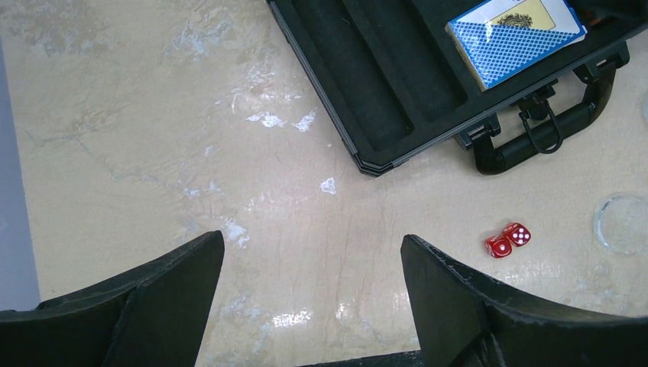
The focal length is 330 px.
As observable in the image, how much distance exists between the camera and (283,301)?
344 millimetres

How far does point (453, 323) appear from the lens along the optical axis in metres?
0.09

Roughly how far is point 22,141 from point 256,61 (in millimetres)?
281

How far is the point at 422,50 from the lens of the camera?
11.92 inches

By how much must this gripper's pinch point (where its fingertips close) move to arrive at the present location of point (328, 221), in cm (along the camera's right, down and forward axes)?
(0.7, 1.3, 19.3)

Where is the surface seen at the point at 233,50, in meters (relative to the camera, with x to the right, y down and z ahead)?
(-0.101, -0.143, 0.350)

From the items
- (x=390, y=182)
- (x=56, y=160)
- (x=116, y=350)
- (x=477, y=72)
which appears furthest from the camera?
(x=56, y=160)

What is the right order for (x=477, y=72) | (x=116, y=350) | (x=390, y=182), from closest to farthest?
(x=116, y=350) → (x=477, y=72) → (x=390, y=182)

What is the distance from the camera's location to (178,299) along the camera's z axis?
10.2 centimetres

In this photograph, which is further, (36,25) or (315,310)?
(36,25)

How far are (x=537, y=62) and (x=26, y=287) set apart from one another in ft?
1.85

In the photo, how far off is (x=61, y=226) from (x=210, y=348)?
0.21m

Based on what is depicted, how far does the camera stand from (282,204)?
34.5cm

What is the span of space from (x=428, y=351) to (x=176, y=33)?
1.262 ft

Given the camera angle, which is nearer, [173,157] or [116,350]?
[116,350]

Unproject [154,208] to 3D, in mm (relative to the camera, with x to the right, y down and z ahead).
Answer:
(-188, 25, 355)

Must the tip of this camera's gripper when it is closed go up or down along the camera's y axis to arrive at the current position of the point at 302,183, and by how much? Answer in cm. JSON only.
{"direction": "up", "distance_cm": 2.6}

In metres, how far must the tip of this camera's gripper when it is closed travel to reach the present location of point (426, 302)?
0.06

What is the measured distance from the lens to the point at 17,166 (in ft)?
1.20

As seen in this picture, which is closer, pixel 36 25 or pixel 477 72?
pixel 477 72

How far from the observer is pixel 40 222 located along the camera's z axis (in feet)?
1.20

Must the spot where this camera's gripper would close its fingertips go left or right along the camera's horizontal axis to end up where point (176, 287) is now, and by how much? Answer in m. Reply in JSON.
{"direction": "left", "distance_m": 0.039}

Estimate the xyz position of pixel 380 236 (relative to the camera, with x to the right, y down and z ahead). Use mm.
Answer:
(54, 53, 337)

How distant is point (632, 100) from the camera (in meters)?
0.32

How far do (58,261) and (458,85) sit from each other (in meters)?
0.45

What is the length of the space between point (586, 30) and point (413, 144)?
16.5 cm

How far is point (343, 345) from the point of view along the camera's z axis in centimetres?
34.0
